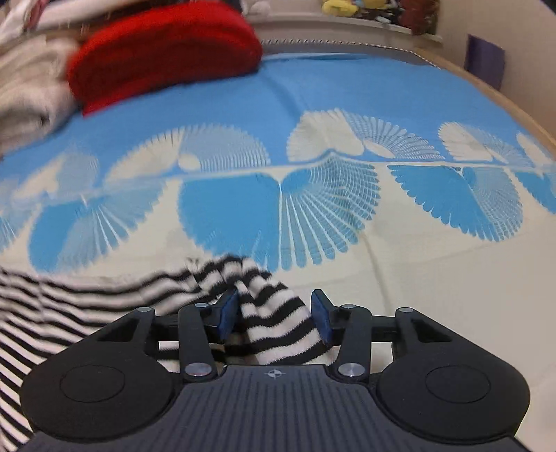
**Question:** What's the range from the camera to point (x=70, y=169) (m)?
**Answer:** Maybe 0.393 metres.

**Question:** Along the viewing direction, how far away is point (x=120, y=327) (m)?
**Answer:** I'd estimate 0.073 metres.

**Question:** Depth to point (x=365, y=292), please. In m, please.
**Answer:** Roughly 0.220 metres from the viewpoint.

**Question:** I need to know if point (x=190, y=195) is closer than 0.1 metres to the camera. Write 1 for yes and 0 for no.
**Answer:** 0

